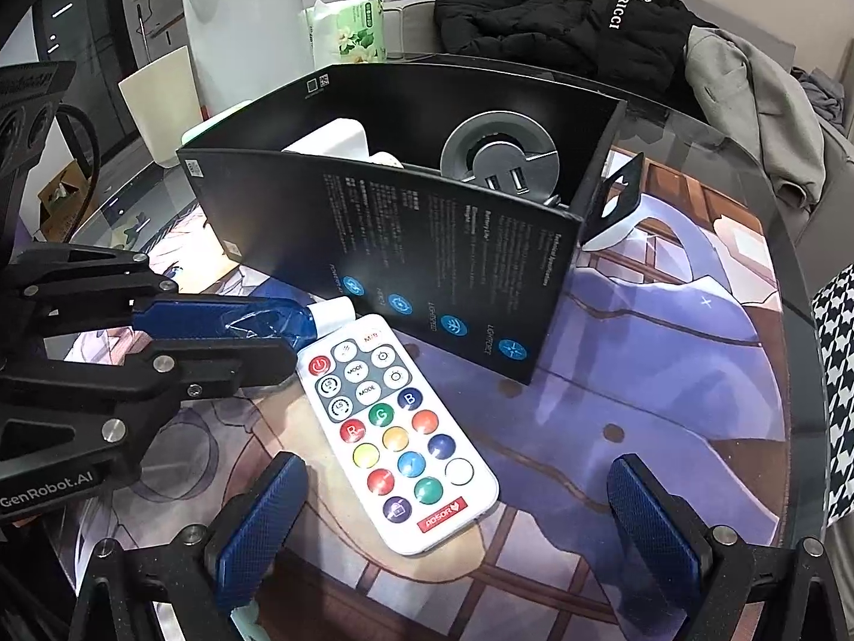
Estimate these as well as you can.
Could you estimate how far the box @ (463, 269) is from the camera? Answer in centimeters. 10 cm from the camera.
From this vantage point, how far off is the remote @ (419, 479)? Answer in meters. I'd say 0.11 m.
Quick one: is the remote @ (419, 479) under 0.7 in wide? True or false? false
